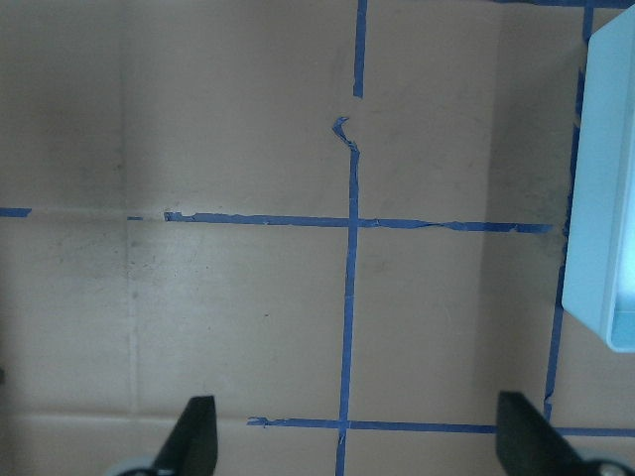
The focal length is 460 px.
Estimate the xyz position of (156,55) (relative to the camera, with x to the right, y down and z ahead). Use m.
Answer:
(-0.178, -0.191, 0.486)

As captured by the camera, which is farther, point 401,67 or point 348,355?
point 348,355

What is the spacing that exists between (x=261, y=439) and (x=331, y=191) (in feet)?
1.004

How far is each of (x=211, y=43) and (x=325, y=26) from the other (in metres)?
0.122

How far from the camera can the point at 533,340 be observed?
1.729ft

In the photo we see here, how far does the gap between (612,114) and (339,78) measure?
268 mm

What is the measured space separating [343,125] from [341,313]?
0.211 m

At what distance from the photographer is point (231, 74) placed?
19.22 inches

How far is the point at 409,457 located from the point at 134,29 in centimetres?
57.4

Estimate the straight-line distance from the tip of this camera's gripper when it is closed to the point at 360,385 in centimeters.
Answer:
39.5

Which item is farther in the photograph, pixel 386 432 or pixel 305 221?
pixel 386 432

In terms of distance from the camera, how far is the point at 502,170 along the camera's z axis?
500 millimetres

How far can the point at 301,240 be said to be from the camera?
51.3cm

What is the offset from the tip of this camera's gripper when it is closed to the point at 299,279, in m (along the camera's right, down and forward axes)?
(-0.038, -0.010, 0.359)

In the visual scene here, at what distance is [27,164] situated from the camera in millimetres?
503

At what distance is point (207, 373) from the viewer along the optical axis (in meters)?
0.535

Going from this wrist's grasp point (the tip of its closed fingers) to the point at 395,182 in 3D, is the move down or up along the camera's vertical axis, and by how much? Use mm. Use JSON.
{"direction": "up", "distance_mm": 117}

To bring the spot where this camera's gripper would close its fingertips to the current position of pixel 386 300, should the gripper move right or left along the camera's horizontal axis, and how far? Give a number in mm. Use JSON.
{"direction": "right", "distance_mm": 61}

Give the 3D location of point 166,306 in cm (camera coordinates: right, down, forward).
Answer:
(-18.0, 8.3, 52.5)

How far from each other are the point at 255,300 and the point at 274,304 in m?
0.022

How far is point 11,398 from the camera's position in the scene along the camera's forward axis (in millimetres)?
542

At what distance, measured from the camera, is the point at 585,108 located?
0.485 metres

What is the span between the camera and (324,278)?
1.701 feet

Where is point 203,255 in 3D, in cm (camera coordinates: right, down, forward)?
(-13.5, 2.3, 51.6)
